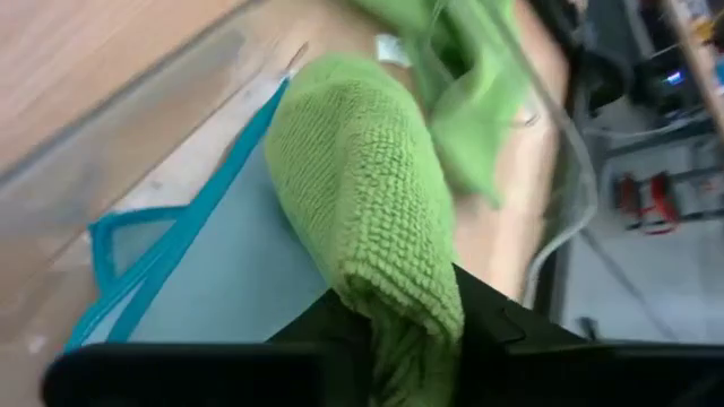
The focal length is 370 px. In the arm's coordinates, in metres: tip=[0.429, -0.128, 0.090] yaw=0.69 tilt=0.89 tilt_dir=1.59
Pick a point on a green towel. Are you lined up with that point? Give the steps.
Green towel: pixel (355, 171)
Where the gripper would land if it went straight down: (268, 286)
Offset right in the picture ≈ -0.026 m, ignoring height (the point only appears right of the landing spot because of the viewpoint)
Offset up in the picture ≈ 0.020 m
Picture right, in the arm's axes = (cos(yaw), sin(yaw)) = (cos(0.69), sin(0.69)) = (0.771, 0.637)
Picture up, in the arm's axes = (-sin(yaw), cos(yaw)) = (-0.637, 0.771)
Move = offset right · picture right + offset up · picture up = -0.026 · (0.771, 0.637) + 0.020 · (-0.637, 0.771) = (-0.033, -0.001) m
Goal = tip + move = (0.429, -0.128) + (-0.033, -0.001) = (0.396, -0.129) m
Distance to move = √((-0.033)² + (-0.001)²) = 0.033 m
Lined up (within 0.02 m)? 0.033 ≥ 0.02, so no
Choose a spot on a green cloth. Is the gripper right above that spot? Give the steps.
Green cloth: pixel (471, 77)
Where the gripper would land if it went straight down: (268, 286)
Offset right in the picture ≈ 0.121 m
Offset up in the picture ≈ 0.152 m
Picture right, in the arm's axes = (cos(yaw), sin(yaw)) = (cos(0.69), sin(0.69)) = (0.771, 0.637)
Picture up, in the arm's axes = (-sin(yaw), cos(yaw)) = (-0.637, 0.771)
Move = offset right · picture right + offset up · picture up = 0.121 · (0.771, 0.637) + 0.152 · (-0.637, 0.771) = (-0.004, 0.194) m
Goal = tip + move = (0.429, -0.128) + (-0.004, 0.194) = (0.425, 0.066) m
Distance to move = √((-0.004)² + 0.194²) = 0.194 m
Lined up (within 0.02 m)? 0.194 ≥ 0.02, so no
